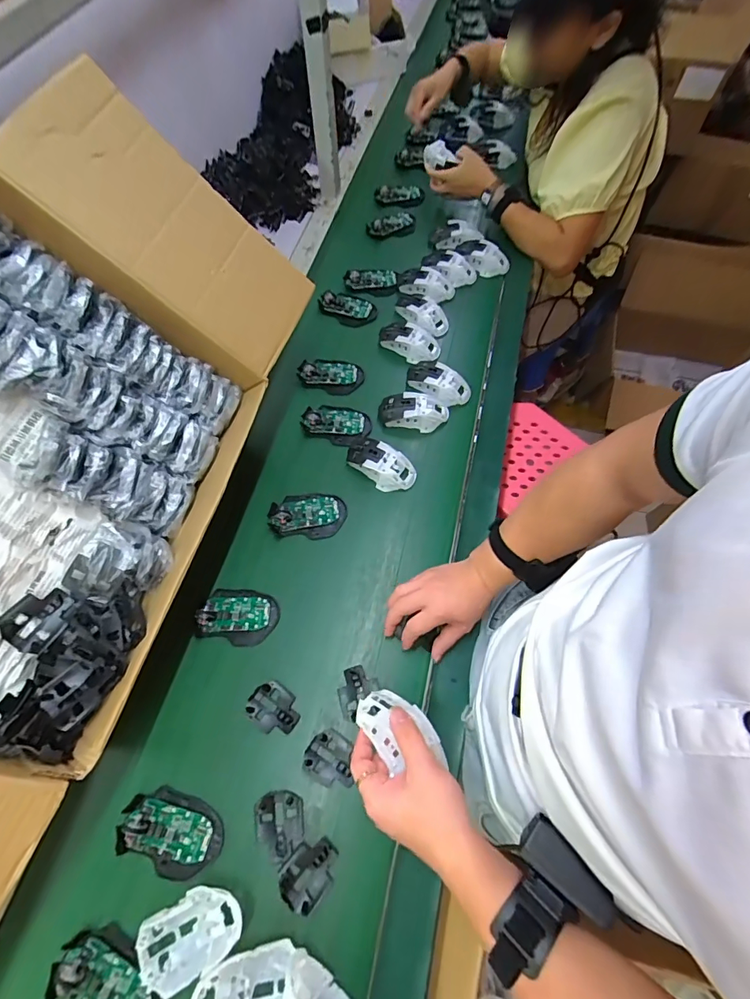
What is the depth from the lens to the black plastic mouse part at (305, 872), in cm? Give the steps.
Opposite edges: (331, 842), (286, 905)
True size across the line of sight ≈ 8.4 cm
Apparent size = √((331 − 286)² + (905 − 842)²) = 77 px
Focal length ≈ 440 px
Distance from the camera = focal length × true size / apparent size = 440 × 8.4 / 77 = 48.0 cm
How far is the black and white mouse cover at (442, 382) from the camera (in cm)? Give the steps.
Opposite edges: (409, 368), (470, 398)
True size across the line of sight ≈ 11.7 cm
Apparent size = √((470 − 409)² + (398 − 368)²) = 68 px
Distance from the camera = focal length × true size / apparent size = 440 × 11.7 / 68 = 75.7 cm
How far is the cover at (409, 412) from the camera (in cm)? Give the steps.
Opposite edges: (379, 406), (448, 418)
True size across the line of sight ≈ 11.8 cm
Apparent size = √((448 − 379)² + (418 − 406)²) = 70 px
Distance from the camera = focal length × true size / apparent size = 440 × 11.8 / 70 = 74.2 cm
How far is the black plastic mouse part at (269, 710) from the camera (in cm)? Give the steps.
Opposite edges: (245, 712), (298, 712)
True size across the line of sight ≈ 6.6 cm
Apparent size = 298 − 245 = 53 px
Distance from the camera = focal length × true size / apparent size = 440 × 6.6 / 53 = 54.8 cm
